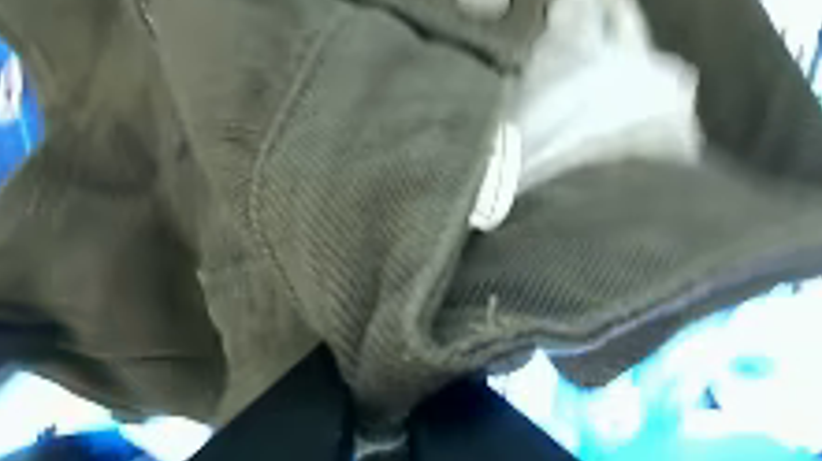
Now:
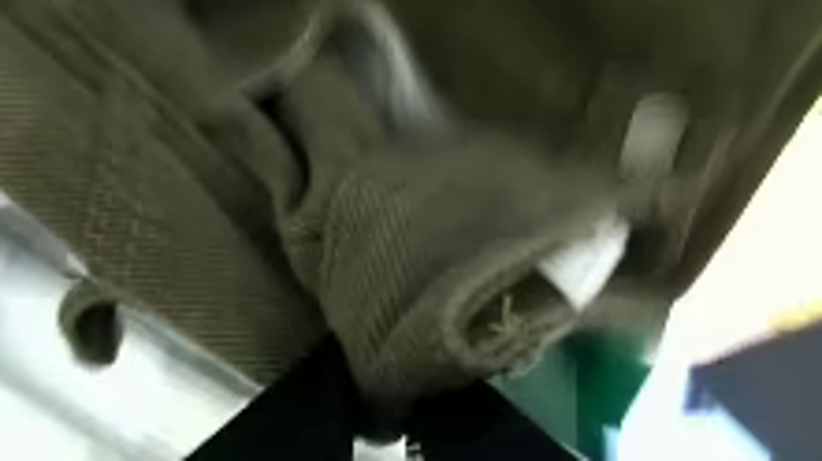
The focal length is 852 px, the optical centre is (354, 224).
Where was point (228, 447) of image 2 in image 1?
on the gripper
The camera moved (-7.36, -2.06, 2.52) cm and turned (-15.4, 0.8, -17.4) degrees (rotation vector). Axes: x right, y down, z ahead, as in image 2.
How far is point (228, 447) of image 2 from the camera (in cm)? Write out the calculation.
Same point in image 1: it moves with the camera, so can't triangulate
Depth: about 11.2 cm
